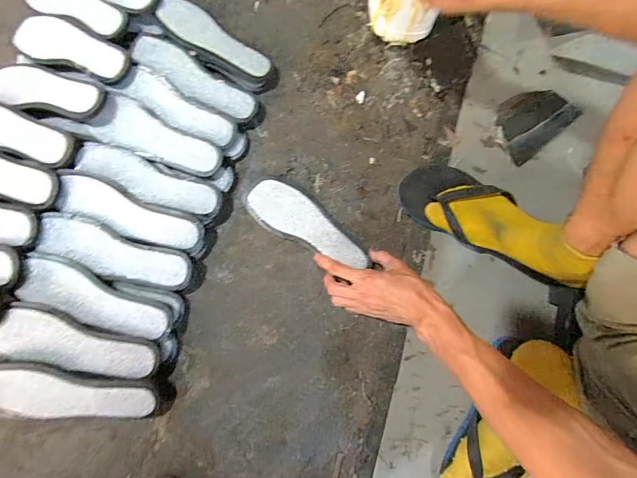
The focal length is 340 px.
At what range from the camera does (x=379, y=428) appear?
52.4 centimetres

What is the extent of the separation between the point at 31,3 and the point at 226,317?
2.161 ft

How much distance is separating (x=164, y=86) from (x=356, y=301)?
0.470m

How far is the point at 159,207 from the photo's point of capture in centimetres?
51.8

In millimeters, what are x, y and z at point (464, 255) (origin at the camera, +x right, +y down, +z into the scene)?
(239, 26, 564)

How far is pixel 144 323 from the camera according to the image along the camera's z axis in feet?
1.657

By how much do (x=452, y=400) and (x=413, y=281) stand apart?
20.6 centimetres

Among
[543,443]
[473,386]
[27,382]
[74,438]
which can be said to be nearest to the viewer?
[543,443]

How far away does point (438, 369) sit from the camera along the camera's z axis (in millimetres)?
528

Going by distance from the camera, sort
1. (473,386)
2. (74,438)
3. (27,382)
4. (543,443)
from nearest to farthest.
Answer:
(543,443), (473,386), (27,382), (74,438)

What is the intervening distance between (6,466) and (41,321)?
23.4 cm

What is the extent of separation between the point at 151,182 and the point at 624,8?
2.071ft

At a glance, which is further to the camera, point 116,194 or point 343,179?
point 343,179

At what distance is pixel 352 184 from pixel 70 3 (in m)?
0.588

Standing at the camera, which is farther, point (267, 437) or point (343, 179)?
point (343, 179)

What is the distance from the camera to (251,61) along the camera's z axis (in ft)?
1.907

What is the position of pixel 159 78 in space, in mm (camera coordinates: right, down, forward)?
(-266, -269, 543)

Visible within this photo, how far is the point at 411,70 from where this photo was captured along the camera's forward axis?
0.631m

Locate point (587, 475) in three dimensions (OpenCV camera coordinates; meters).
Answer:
(0.217, 0.190, 0.290)

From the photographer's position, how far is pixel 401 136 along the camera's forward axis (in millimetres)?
609

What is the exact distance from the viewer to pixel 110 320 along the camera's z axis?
49.4cm

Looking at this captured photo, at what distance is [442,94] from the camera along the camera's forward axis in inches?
23.92
